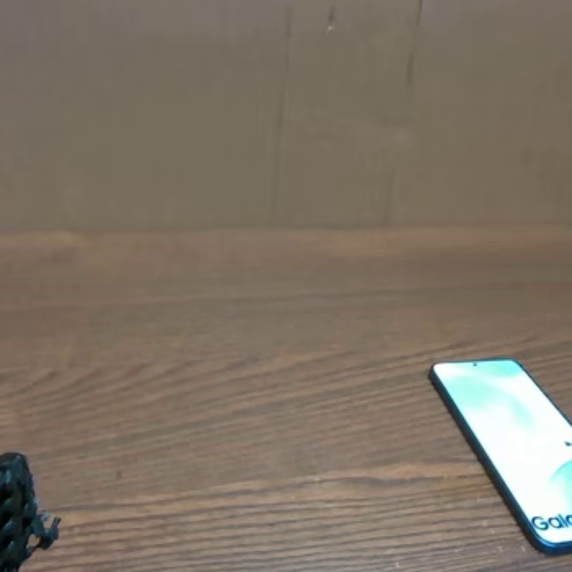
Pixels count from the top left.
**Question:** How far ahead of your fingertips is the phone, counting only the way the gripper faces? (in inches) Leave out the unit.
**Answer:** 7.1

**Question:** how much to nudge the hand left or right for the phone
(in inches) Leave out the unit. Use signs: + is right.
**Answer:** +6.0

